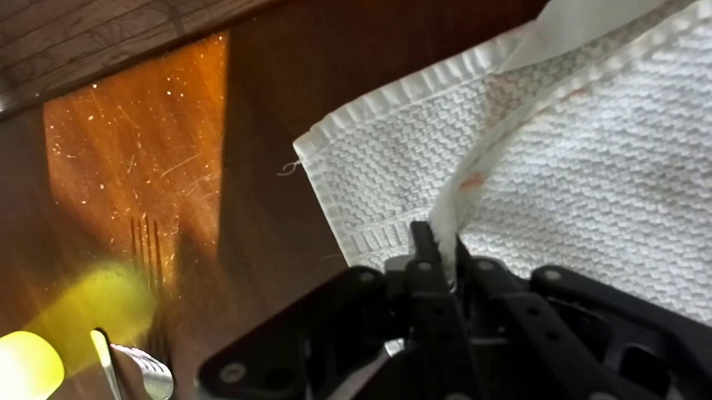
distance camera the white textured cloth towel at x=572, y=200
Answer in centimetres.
about 17.6 cm

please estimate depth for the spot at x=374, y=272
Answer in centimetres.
about 12.2 cm

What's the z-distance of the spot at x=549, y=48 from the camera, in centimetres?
about 16.0 cm

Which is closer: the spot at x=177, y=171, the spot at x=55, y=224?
the spot at x=177, y=171

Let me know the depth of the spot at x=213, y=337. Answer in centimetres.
about 27.4 cm

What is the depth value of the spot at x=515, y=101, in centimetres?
about 17.0 cm

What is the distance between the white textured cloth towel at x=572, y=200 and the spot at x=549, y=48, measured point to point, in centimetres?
about 6.4 cm

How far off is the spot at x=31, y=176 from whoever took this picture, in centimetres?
about 27.1 cm

